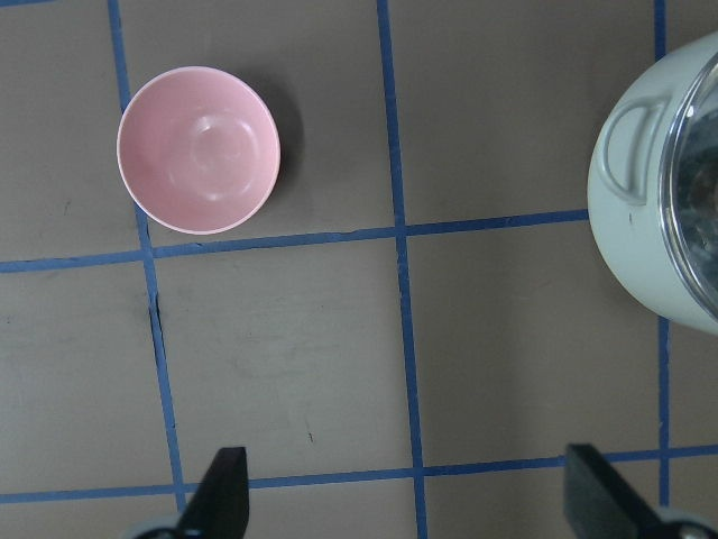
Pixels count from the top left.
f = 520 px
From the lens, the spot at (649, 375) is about 493 millimetres away.
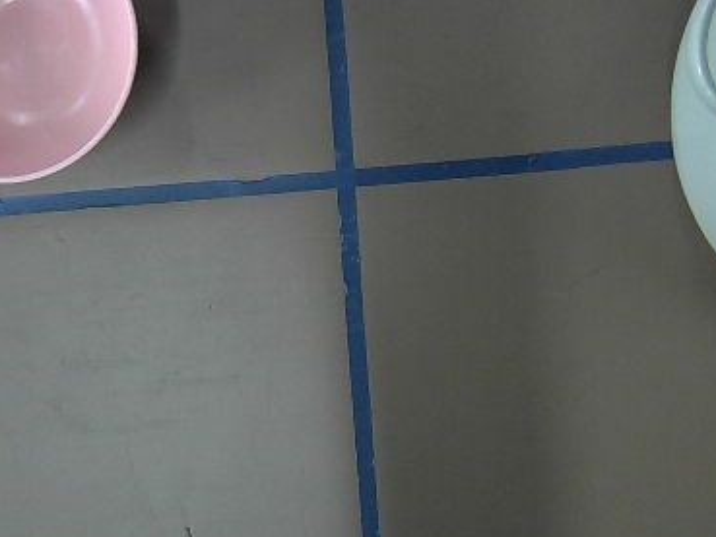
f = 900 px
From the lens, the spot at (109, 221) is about 480 millimetres away.
